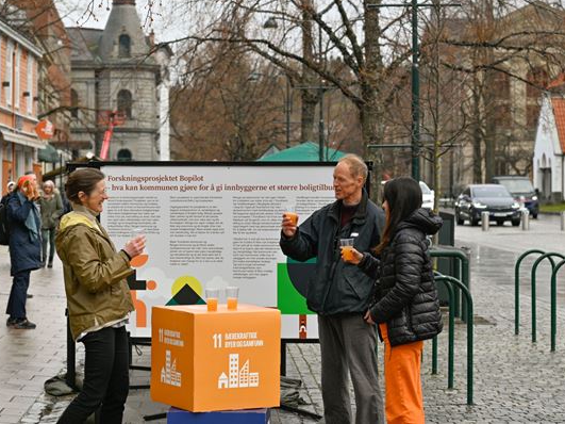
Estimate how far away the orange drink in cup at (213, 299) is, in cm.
658.2
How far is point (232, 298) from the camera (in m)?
6.715
